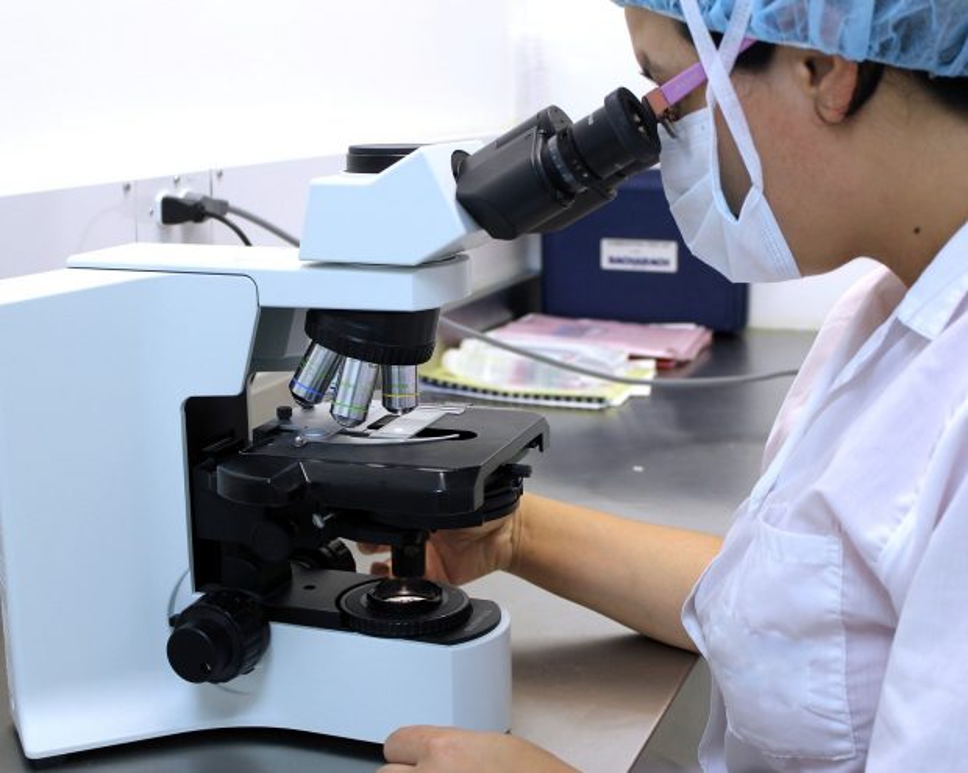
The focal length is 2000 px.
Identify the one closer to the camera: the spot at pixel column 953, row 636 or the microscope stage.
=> The spot at pixel column 953, row 636
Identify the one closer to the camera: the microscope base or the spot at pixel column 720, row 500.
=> The microscope base
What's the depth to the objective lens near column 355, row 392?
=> About 1130 mm
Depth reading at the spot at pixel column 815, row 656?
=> About 1075 mm
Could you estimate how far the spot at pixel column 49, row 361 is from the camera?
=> About 1124 mm
